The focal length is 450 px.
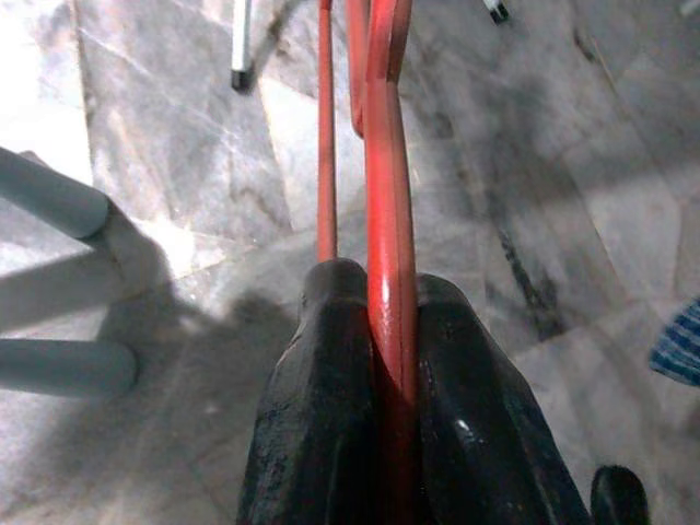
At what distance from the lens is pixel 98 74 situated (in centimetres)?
78.2

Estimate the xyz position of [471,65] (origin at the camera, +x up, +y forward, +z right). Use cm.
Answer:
(36.4, 81.1, 21.6)

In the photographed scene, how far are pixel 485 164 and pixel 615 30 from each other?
40.6cm

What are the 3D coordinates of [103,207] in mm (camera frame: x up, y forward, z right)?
(88, 696, -396)

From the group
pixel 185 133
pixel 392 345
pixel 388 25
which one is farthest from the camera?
pixel 185 133

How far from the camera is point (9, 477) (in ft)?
2.030

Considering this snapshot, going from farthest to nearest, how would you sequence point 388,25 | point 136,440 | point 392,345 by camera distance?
point 136,440
point 388,25
point 392,345

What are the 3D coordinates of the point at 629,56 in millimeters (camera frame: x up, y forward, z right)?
(393, 838, 523)

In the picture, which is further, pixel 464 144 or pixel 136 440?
pixel 464 144

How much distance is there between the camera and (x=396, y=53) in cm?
9.2

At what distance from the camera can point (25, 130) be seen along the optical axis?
0.753 meters

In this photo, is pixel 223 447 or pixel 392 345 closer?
pixel 392 345

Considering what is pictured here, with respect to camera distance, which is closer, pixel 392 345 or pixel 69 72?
pixel 392 345

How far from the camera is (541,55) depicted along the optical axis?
827 mm

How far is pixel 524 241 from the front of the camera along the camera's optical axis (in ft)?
2.373

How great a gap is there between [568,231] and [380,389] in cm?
75.8

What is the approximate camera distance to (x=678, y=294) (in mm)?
717

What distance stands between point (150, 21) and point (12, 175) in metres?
0.429

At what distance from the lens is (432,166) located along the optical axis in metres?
0.749

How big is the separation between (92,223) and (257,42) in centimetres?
42.7

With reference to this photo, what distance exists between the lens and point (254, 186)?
2.398 feet

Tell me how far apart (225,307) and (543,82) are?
688mm

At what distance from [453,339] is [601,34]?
101.1 cm
